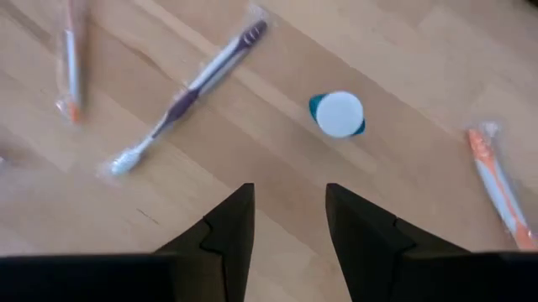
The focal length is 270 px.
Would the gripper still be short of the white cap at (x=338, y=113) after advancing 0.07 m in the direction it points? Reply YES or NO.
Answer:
NO
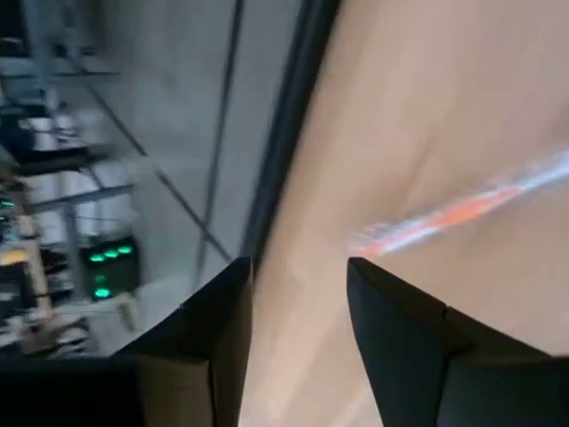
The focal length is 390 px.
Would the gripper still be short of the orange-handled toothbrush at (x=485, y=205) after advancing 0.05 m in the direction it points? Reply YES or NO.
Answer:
YES
